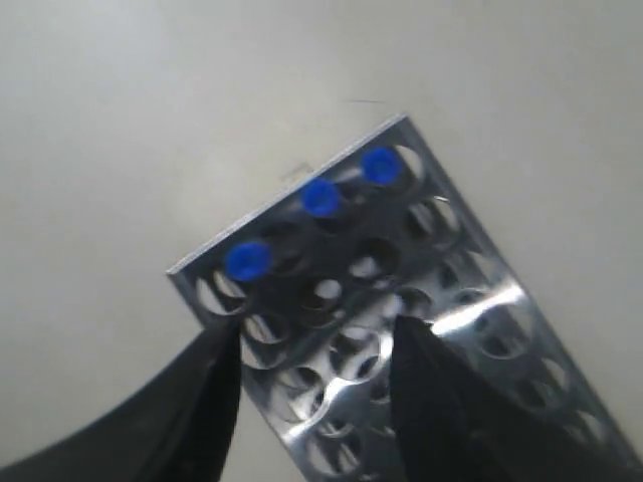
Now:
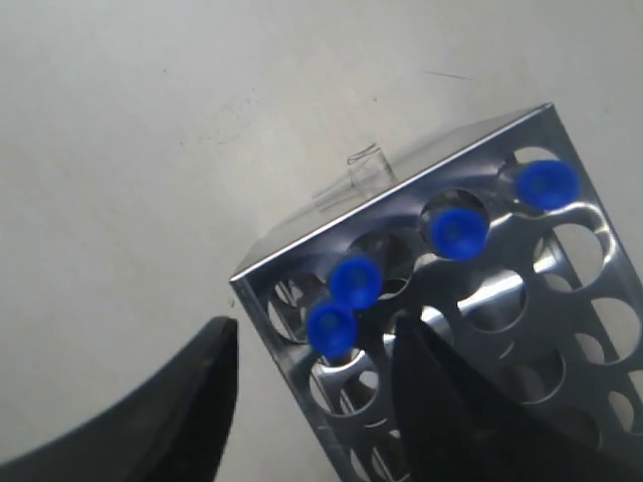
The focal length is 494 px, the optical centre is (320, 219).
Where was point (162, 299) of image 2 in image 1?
[136, 313]
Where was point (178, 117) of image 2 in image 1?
[139, 158]
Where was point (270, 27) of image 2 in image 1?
[210, 77]
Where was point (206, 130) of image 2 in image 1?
[163, 165]
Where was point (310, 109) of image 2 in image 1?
[249, 140]
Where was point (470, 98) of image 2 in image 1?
[382, 119]
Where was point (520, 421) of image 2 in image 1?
on the gripper
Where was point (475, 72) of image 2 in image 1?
[384, 97]
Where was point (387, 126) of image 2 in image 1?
[315, 148]
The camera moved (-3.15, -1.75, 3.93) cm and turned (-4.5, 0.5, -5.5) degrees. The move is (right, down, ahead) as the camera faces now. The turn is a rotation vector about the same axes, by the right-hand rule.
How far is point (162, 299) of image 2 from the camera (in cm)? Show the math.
In image 1: (136, 313)
Lens distortion: small
With the camera's turn undone = (136, 313) rotated by (4.5, -0.5, 5.5) degrees = (127, 256)
Parallax in y = 256 − 299 = -43 px
Pixels from centre = 256 − 219 = 37 px
Depth = (focal length × move down − pixels from centre × move ahead) / parallax = (494 × (-1.75) − 37 × 3.93) / (-43) = (-864.5 − 145.41) / (-43) = -1009.91 / (-43) = 23.5 cm
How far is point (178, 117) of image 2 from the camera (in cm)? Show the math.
In image 1: (139, 158)
Lens distortion: small
With the camera's turn undone = (139, 158) rotated by (4.5, -0.5, 5.5) degrees = (140, 100)
Parallax in x = 140 − 178 = -38 px
Pixels from centre = 140 − 320 = -180 px
Depth = (focal length × move right − pixels from centre × move ahead) / parallax = (494 × (-3.15) − (-180) × 3.93) / (-38) = (-1556.1 − (-707.4)) / (-38) = -848.7 / (-38) = 22.3 cm
